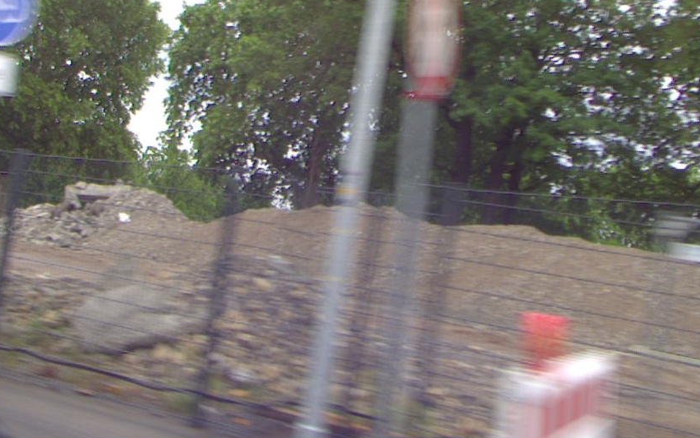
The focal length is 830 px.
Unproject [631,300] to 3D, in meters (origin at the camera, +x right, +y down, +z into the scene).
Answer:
(6.74, 1.89, 20.34)

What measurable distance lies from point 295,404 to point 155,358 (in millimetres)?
1947

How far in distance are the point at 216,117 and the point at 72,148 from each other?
2211cm

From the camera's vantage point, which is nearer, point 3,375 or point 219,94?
point 3,375

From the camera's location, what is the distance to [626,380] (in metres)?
12.6

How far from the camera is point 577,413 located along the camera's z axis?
14.4ft

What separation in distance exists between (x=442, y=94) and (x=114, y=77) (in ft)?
218

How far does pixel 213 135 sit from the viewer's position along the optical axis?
44429 millimetres

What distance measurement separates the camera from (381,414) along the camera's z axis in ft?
23.7

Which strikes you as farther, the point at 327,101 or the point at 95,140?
the point at 95,140

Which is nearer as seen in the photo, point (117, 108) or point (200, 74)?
point (200, 74)

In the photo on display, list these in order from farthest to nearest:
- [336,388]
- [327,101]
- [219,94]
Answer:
[219,94]
[327,101]
[336,388]

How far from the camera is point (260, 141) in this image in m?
55.8

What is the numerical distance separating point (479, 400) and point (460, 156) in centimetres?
2711

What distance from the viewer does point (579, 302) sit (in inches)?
822

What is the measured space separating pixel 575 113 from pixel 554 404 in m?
28.0

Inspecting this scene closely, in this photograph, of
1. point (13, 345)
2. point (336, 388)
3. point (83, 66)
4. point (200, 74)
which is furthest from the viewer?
point (83, 66)

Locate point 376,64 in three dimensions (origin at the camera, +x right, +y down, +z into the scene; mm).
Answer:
(201, -1165, 6655)

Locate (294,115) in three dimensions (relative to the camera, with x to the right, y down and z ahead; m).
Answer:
(-3.20, -5.60, 47.40)

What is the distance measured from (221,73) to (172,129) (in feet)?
16.0

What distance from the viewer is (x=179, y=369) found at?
27.3 feet

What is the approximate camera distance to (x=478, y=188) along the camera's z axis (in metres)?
37.9

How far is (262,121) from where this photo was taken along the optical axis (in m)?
45.2
